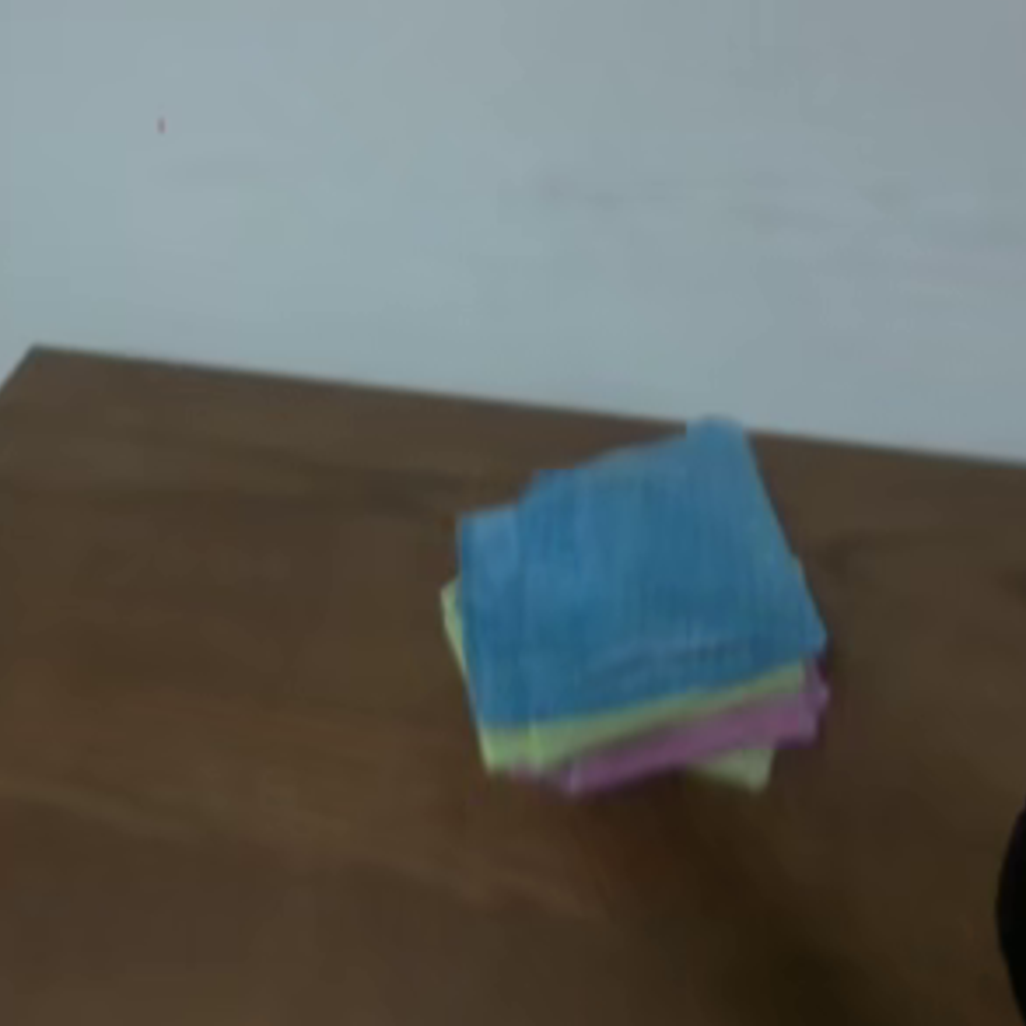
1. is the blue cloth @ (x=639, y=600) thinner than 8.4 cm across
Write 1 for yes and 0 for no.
0
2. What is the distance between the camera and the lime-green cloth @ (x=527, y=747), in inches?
21.4 in
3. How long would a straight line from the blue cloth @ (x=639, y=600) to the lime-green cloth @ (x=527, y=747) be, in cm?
8.9 cm
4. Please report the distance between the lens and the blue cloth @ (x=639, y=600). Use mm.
533 mm
